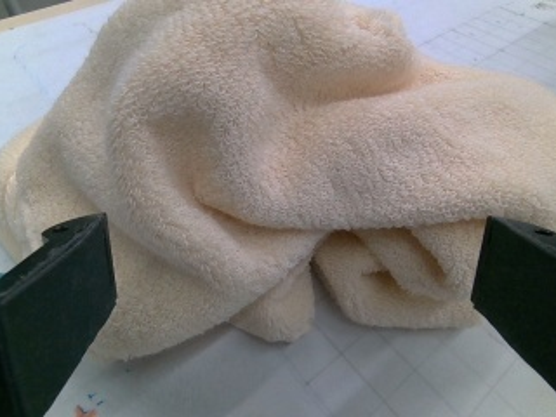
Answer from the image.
Q1. What is the direct line distance between the towel located at (296, 165) and the spot at pixel (271, 30)? Answer in cm.
A1. Just about 4.3cm.

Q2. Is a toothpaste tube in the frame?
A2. no

